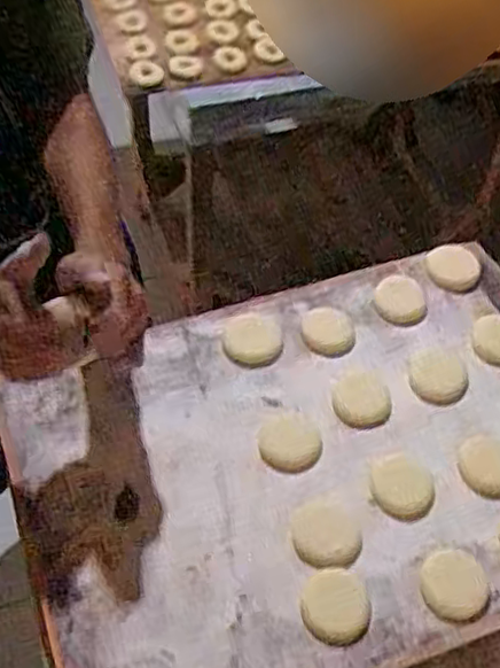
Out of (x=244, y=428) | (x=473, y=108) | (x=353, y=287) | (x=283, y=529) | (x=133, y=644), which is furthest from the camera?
(x=473, y=108)

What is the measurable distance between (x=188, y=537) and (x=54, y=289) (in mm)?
259

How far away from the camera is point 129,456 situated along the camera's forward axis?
716 millimetres

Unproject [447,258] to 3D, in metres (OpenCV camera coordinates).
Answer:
(0.240, -0.090, 0.889)

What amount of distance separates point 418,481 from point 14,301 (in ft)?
1.372

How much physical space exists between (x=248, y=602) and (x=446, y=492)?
0.231 m

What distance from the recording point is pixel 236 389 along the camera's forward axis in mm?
792

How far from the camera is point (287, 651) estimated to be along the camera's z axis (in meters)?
0.620

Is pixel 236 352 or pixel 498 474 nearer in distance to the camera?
pixel 498 474

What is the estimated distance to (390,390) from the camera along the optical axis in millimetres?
796

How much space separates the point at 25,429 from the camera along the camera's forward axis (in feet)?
2.463

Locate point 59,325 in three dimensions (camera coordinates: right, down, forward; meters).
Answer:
(-0.160, -0.006, 0.629)

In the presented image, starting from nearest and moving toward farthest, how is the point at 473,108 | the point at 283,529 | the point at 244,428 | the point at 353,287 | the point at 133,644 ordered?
the point at 133,644
the point at 283,529
the point at 244,428
the point at 353,287
the point at 473,108

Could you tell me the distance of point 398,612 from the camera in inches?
25.32

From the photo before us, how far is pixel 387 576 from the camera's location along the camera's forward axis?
661 millimetres

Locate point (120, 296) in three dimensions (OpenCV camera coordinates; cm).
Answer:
(-10.5, -2.9, 61.3)

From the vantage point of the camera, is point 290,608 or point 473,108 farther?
point 473,108

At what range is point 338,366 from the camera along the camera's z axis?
2.663 ft

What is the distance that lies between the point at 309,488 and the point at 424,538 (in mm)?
124

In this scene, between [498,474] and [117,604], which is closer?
[117,604]

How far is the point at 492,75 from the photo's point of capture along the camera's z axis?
65.50 inches

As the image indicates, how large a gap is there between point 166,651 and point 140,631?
0.030 meters

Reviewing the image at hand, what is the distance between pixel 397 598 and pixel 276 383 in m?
0.263
